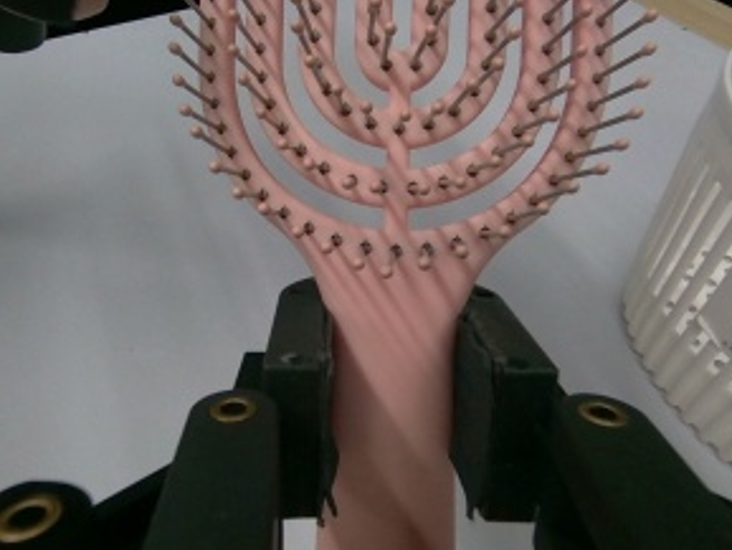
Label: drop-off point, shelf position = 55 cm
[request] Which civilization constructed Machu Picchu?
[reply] Machu Picchu was constructed by the Inca civilization.
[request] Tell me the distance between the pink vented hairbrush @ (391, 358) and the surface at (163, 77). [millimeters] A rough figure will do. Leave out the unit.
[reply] 335
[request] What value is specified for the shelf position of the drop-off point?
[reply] 55 cm
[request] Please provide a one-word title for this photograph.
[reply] Hairbrush
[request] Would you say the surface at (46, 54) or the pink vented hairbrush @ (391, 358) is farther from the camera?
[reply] surface at (46, 54)
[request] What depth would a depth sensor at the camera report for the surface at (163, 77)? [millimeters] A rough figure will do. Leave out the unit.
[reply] 356
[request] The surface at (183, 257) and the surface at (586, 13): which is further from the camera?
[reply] surface at (183, 257)
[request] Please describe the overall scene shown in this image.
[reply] A black gripper is positioned around the handle of a pink vented hairbrush, whose bristles have rounded tips. A white slotted plastic container stands at the right. The surface beneath them is a plain, pale grey.
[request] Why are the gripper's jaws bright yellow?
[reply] The gripper's jaws are not bright yellow; they are black.
